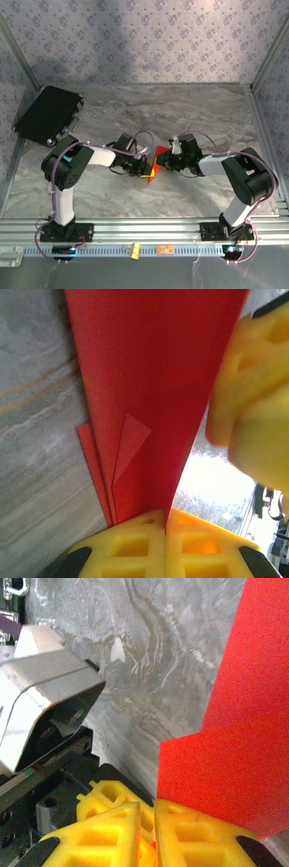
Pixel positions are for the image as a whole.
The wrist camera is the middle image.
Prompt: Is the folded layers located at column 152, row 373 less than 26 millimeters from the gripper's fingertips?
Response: No

